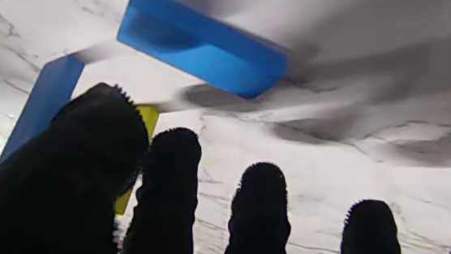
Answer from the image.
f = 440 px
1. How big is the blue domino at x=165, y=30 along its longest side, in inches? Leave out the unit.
1.7
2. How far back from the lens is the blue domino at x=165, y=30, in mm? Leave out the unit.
114
